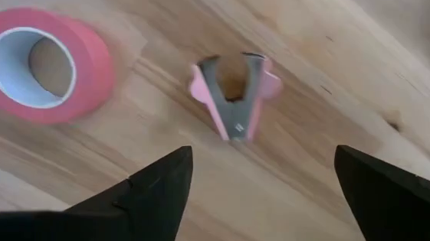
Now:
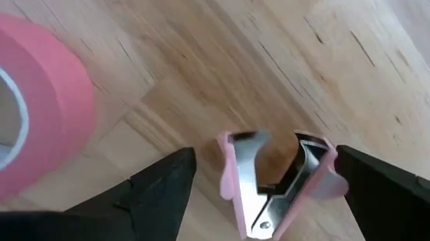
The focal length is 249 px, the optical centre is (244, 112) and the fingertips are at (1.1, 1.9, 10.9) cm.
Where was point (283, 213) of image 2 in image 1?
[249, 115]
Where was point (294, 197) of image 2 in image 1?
[251, 99]
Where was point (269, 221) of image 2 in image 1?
[240, 123]
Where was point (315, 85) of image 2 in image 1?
[256, 23]
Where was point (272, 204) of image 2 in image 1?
[238, 109]
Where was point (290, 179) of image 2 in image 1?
[244, 86]
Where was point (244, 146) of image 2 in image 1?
[207, 67]
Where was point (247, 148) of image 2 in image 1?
[209, 68]
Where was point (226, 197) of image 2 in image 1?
[199, 99]
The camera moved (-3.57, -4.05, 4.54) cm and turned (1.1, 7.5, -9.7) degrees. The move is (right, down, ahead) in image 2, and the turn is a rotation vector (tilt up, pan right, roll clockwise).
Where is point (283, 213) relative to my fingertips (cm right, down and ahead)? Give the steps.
Same point in image 1: (249, 115)
Lens distortion: small
Corrected for the turn = (249, 115) rotated by (-1.1, -7.5, 9.7) degrees = (215, 118)
Parallax in y = 118 - 213 = -95 px
Pixels from centre = 118 - 112 = 6 px
Depth = (focal length · move down - pixels from centre · move ahead) / parallax = (249 · (-4.05) - 6 · 4.54) / (-95) = (-1008.45 - 27.24) / (-95) = -1035.69 / (-95) = 10.9 cm
Right of the camera = (x - centre x) · depth / focal length = (283 - 244) · 10.9 / 249 = 1.7 cm
Down from the camera = (y - centre y) · depth / focal length = (213 - 112) · 10.9 / 249 = 4.4 cm
Offset = (right, down, depth) - fingertips = (1.7, 4.4, 10.9) - (1.1, 1.9, 10.9) = (0.6, 2.5, 0.0) cm
If I closed now, would that point be between the fingertips? no
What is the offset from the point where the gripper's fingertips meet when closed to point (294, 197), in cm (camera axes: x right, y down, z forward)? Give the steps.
Same point in image 1: (251, 99)
Lens distortion: small
Corrected for the turn = (251, 99) rotated by (-1.1, -7.5, 9.7) degrees = (220, 102)
Parallax in y = 102 - 197 = -95 px
Pixels from centre = 102 - 112 = -10 px
Depth = (focal length · move down - pixels from centre · move ahead) / parallax = (249 · (-4.05) - (-10) · 4.54) / (-95) = (-1008.45 - (-45.4)) / (-95) = -963.05 / (-95) = 10.1 cm
Right of the camera = (x - centre x) · depth / focal length = (294 - 244) · 10.1 / 249 = 2.0 cm
Down from the camera = (y - centre y) · depth / focal length = (197 - 112) · 10.1 / 249 = 3.4 cm
Offset = (right, down, depth) - fingertips = (2.0, 3.4, 10.1) - (1.1, 1.9, 10.9) = (0.9, 1.5, -0.8) cm
If I closed now, would that point be between the fingertips? maybe
